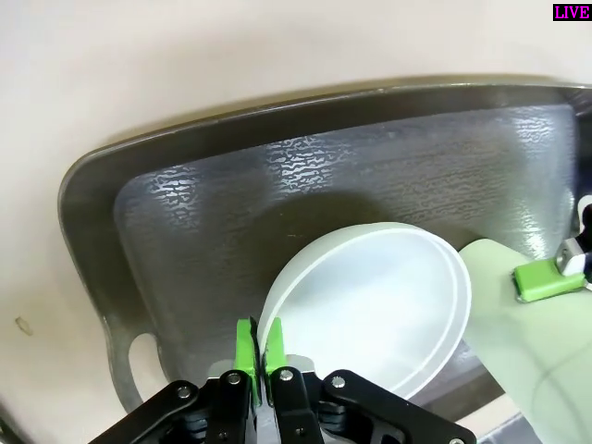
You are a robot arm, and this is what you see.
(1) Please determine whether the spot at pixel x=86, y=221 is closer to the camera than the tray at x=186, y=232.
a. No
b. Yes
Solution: b. Yes
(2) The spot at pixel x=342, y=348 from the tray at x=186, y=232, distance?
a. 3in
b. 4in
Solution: b. 4in
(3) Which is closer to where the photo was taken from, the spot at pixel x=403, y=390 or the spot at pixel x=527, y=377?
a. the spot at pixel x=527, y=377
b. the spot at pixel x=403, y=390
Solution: a. the spot at pixel x=527, y=377
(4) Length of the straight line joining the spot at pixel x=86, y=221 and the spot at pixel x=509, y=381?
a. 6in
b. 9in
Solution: b. 9in
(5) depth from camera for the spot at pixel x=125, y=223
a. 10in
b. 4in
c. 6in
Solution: c. 6in
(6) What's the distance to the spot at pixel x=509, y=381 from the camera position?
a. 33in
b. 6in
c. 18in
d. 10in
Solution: b. 6in
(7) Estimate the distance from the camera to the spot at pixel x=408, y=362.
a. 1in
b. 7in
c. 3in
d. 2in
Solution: b. 7in
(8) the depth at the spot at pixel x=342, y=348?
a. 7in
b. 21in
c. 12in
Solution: a. 7in
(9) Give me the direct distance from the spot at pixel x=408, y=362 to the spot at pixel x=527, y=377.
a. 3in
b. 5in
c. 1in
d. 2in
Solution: a. 3in
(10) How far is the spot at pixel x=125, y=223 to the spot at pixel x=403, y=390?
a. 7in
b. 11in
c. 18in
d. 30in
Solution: a. 7in
